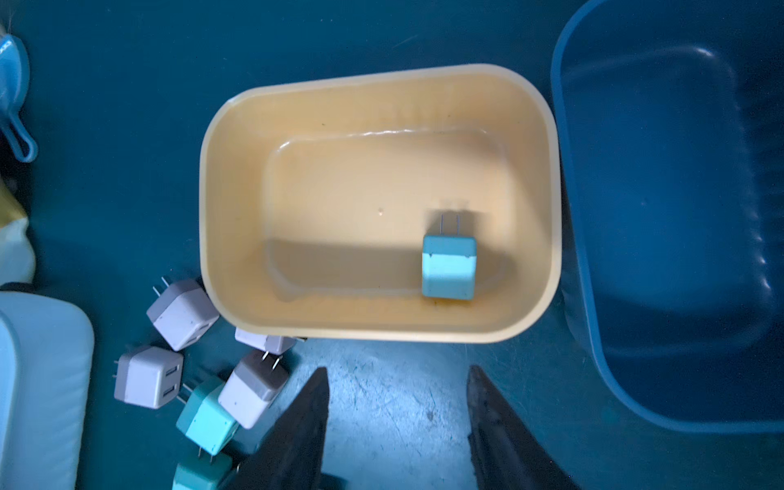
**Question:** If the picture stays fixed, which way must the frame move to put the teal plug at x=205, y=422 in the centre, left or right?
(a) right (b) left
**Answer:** b

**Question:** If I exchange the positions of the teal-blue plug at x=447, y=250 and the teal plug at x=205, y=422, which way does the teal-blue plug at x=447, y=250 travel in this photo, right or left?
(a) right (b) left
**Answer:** b

